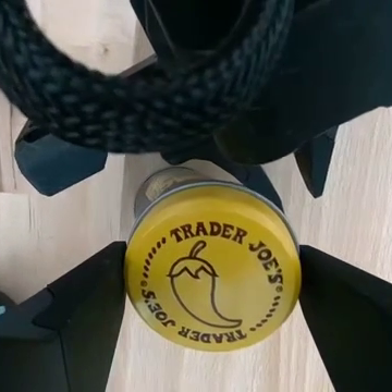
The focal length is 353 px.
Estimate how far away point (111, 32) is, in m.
0.326
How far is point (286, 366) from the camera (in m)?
0.231
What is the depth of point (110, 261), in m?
0.088
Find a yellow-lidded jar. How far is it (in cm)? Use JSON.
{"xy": [212, 274], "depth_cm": 9.4}
